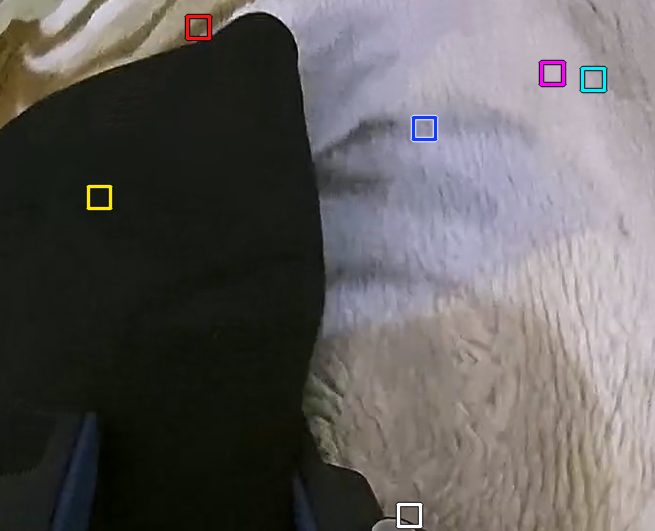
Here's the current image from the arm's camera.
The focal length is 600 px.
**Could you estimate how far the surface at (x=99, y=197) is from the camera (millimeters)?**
139 mm

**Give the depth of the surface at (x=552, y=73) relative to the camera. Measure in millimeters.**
140 mm

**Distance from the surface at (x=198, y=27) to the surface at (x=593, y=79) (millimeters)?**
151 mm

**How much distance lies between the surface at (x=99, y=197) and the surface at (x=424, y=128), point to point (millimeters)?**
84 mm

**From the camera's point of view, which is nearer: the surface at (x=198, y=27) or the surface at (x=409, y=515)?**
the surface at (x=409, y=515)

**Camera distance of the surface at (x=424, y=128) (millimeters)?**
148 mm

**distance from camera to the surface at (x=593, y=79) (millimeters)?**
134 mm

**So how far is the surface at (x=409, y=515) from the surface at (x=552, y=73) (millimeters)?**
109 mm

